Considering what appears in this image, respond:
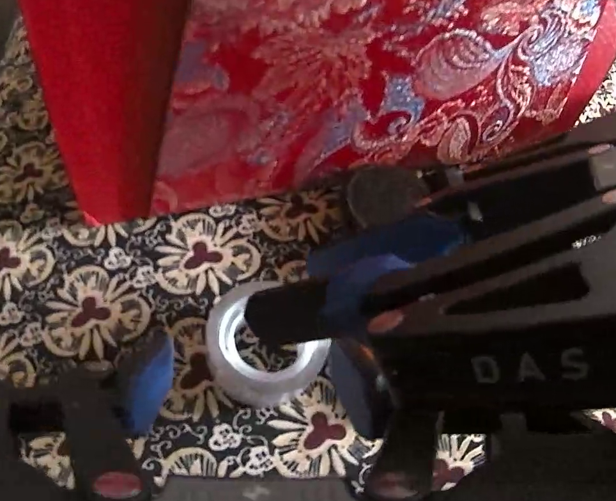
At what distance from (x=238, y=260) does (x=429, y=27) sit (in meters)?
0.12

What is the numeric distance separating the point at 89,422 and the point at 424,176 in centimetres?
18.7

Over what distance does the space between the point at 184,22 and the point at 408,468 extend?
12.4cm

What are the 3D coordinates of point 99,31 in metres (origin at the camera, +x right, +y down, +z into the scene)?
(-0.057, -0.061, 0.113)

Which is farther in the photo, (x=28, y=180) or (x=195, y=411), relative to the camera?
(x=28, y=180)

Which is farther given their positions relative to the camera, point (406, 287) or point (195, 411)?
point (195, 411)

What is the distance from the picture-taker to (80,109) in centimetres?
13.4

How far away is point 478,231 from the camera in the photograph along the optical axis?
135 millimetres

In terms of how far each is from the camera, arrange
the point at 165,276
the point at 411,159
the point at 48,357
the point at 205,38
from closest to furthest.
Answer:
the point at 205,38, the point at 48,357, the point at 165,276, the point at 411,159

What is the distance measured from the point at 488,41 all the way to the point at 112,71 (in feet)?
0.47

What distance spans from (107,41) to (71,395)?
9.6cm

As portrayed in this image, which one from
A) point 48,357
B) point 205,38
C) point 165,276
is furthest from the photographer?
point 165,276

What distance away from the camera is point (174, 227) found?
193 mm

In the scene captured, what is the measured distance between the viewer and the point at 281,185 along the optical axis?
203mm

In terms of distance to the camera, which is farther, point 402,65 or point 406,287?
point 402,65

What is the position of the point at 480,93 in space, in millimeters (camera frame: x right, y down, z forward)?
(80, -69, 197)

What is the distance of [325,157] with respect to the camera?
0.649 ft

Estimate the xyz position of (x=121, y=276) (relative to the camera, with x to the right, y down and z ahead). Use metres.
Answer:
(-0.073, 0.010, 0.176)

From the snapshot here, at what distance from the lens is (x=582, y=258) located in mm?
70

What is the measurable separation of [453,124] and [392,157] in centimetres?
3.3

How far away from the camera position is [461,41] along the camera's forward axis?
0.17 m

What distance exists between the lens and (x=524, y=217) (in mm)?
123

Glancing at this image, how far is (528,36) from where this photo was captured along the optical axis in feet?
0.57
